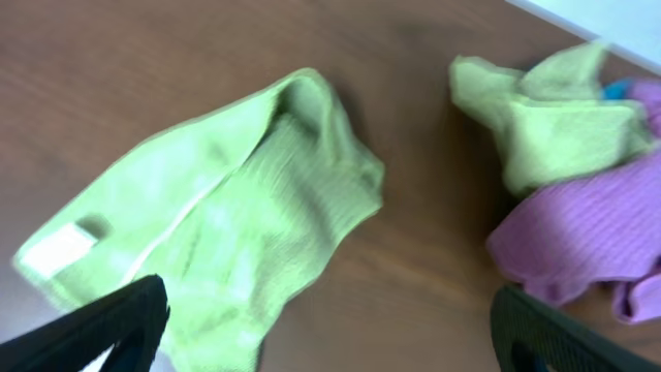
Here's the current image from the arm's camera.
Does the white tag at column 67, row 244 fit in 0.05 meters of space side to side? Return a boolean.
True

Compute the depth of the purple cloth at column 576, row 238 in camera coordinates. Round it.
Roughly 0.27 meters.

